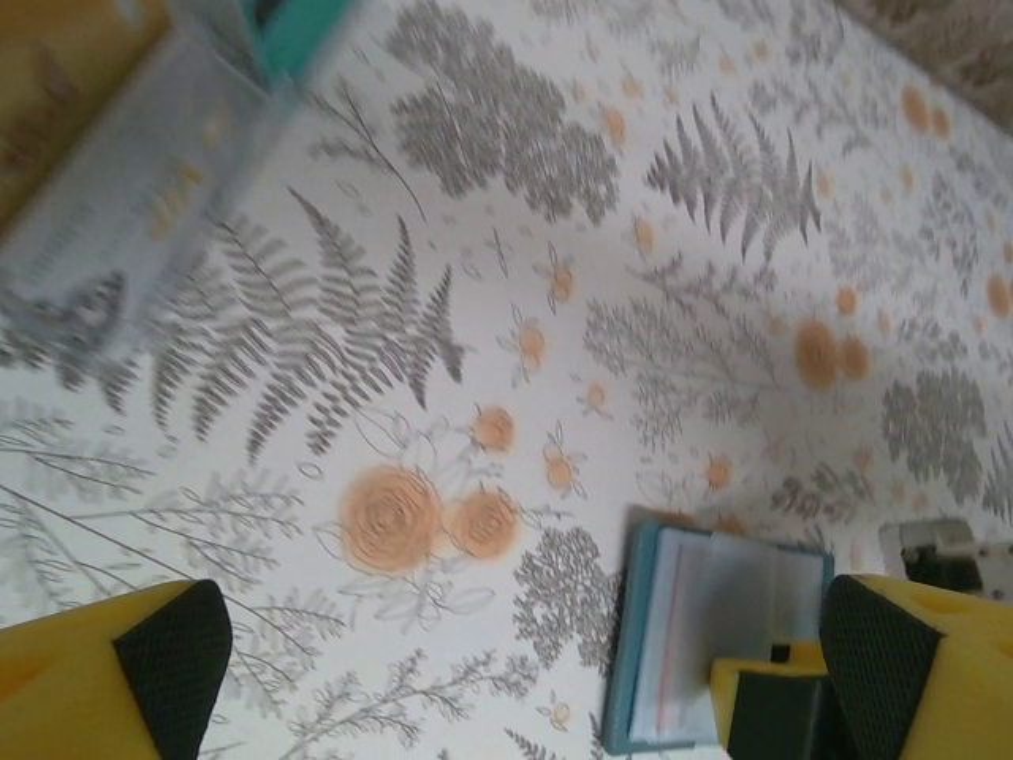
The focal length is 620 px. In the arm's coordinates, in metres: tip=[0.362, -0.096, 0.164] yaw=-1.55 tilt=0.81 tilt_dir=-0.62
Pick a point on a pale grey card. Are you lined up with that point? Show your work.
Pale grey card: pixel (127, 206)
Where the gripper would land, going straight down: (301, 541)
Error right in the picture ≈ -0.060 m
Error up in the picture ≈ 0.096 m
Picture right, in the arm's axes = (cos(yaw), sin(yaw)) = (cos(-1.55), sin(-1.55)) = (0.021, -1.000)
Picture up, in the arm's axes = (-sin(yaw), cos(yaw)) = (1.000, 0.021)
Move = error right × picture right + error up × picture up = -0.060 × (0.021, -1.000) + 0.096 × (1.000, 0.021) = (0.095, 0.062) m
Goal = tip + move = (0.362, -0.096) + (0.095, 0.062) = (0.457, -0.034) m
Distance to move = √(0.095² + 0.062²) = 0.113 m
Lined up (within 0.02 m)? 0.113 ≥ 0.02, so no
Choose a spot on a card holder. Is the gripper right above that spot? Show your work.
Card holder: pixel (697, 627)
Where the gripper would land, going straight down: (301, 541)
Error right in the picture ≈ 0.185 m
Error up in the picture ≈ -0.051 m
Picture right, in the arm's axes = (cos(yaw), sin(yaw)) = (cos(-1.55), sin(-1.55)) = (0.021, -1.000)
Picture up, in the arm's axes = (-sin(yaw), cos(yaw)) = (1.000, 0.021)
Move = error right × picture right + error up × picture up = 0.185 × (0.021, -1.000) + (-0.051) × (1.000, 0.021) = (-0.047, -0.186) m
Goal = tip + move = (0.362, -0.096) + (-0.047, -0.186) = (0.315, -0.282) m
Distance to move = √((-0.047)² + (-0.186)²) = 0.192 m
Lined up (within 0.02 m)? 0.192 ≥ 0.02, so no
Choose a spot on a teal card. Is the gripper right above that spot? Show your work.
Teal card: pixel (301, 30)
Where the gripper would land, going straight down: (301, 541)
Error right in the picture ≈ -0.014 m
Error up in the picture ≈ 0.175 m
Picture right, in the arm's axes = (cos(yaw), sin(yaw)) = (cos(-1.55), sin(-1.55)) = (0.021, -1.000)
Picture up, in the arm's axes = (-sin(yaw), cos(yaw)) = (1.000, 0.021)
Move = error right × picture right + error up × picture up = -0.014 × (0.021, -1.000) + 0.175 × (1.000, 0.021) = (0.175, 0.018) m
Goal = tip + move = (0.362, -0.096) + (0.175, 0.018) = (0.537, -0.078) m
Distance to move = √(0.175² + 0.018²) = 0.176 m
Lined up (within 0.02 m)? 0.176 ≥ 0.02, so no
